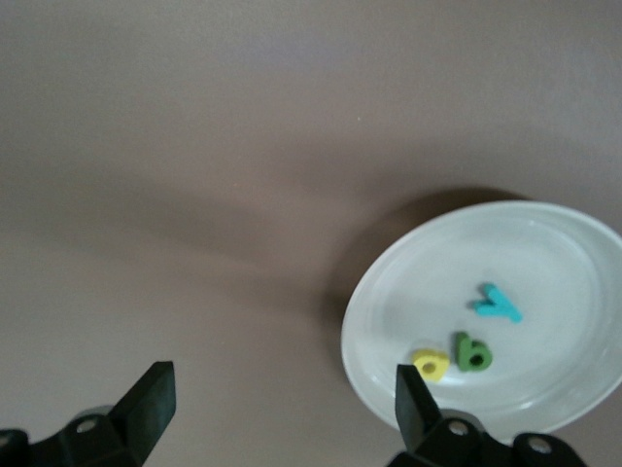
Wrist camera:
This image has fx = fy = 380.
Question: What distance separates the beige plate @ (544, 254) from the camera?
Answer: 24.6 cm

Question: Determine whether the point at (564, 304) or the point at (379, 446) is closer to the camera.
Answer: The point at (564, 304)

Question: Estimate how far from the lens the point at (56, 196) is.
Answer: 25.5 cm

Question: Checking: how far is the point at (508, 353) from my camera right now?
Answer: 28.0 cm

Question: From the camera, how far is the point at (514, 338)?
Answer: 27.5 cm

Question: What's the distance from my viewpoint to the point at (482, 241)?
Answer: 24.6 cm

